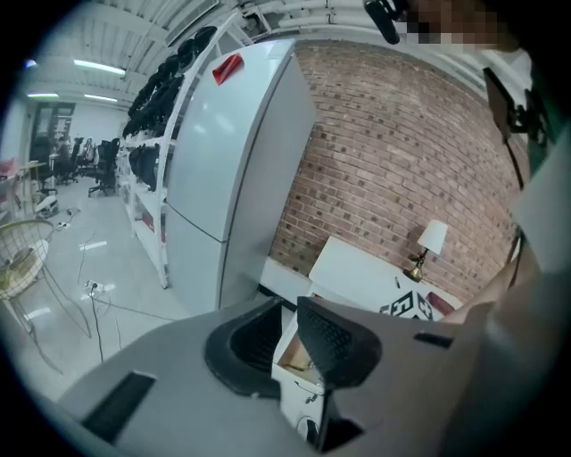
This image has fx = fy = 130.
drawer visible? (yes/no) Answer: yes
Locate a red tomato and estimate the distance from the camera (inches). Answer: not in view
